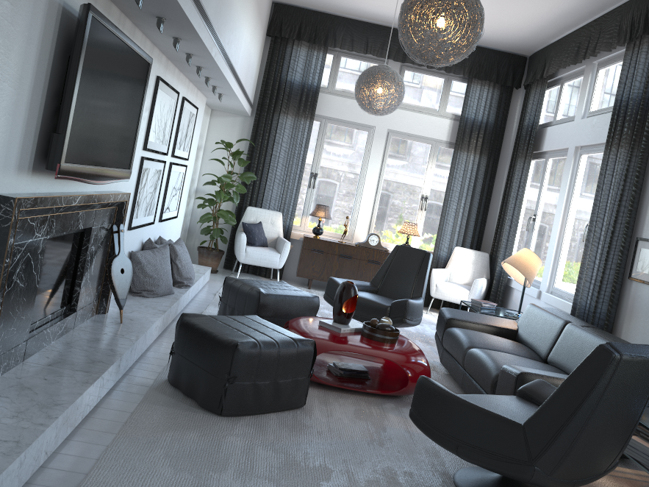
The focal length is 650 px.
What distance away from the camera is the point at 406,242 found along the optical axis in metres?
7.80

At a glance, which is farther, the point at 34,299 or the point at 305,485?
the point at 34,299

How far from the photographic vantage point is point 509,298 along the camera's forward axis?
24.4ft

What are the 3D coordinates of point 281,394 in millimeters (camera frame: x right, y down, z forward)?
(-221, 770, 3379)

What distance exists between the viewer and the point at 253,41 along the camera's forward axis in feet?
21.6

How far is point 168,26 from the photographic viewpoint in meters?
3.56

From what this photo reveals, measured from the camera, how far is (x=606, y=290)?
5.12 metres

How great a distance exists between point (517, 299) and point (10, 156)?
5.85m

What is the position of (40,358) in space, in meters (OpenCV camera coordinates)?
(-1.31, 0.53, 3.06)

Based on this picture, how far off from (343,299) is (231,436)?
146 centimetres

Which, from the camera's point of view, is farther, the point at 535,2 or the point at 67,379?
the point at 535,2

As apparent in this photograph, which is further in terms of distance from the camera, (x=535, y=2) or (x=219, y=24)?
(x=535, y=2)

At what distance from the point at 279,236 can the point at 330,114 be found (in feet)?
5.38

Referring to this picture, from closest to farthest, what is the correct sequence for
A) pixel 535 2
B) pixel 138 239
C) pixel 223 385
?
1. pixel 223 385
2. pixel 138 239
3. pixel 535 2

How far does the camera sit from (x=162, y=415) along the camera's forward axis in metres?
3.07

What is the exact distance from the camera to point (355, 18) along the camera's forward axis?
777 centimetres

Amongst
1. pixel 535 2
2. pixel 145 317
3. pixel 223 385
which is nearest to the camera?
pixel 223 385

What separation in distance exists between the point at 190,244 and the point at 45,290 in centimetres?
488

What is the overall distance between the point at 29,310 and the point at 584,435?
236 cm

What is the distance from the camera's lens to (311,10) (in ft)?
25.3

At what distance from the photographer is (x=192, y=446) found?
9.20ft

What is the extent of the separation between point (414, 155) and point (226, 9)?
4.15 meters

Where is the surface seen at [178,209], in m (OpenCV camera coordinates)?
(-1.41, -0.33, 6.34)
